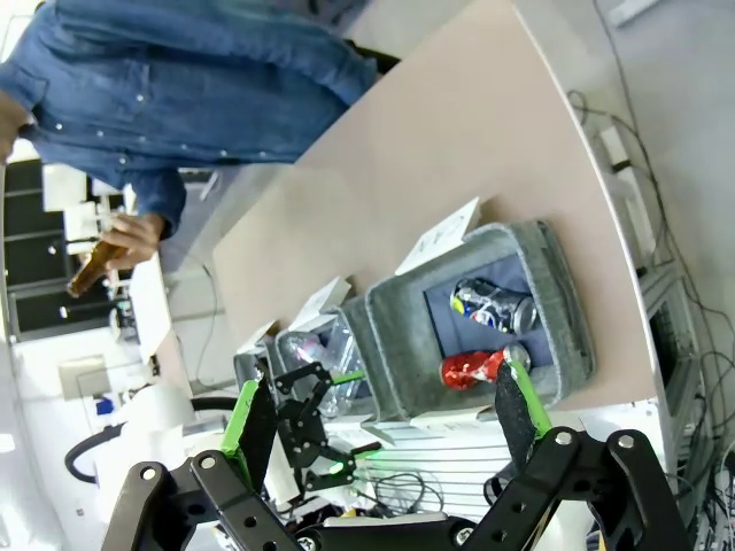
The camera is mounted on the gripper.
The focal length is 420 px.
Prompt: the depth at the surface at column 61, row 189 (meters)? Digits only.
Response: 4.591

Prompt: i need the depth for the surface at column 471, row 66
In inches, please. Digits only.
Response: 21.6

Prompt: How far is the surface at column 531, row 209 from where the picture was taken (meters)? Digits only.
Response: 0.525

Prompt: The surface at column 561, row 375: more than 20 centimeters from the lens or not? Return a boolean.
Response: True

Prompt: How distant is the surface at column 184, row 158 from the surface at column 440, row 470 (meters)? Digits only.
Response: 0.913

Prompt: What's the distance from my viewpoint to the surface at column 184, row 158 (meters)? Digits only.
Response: 0.809

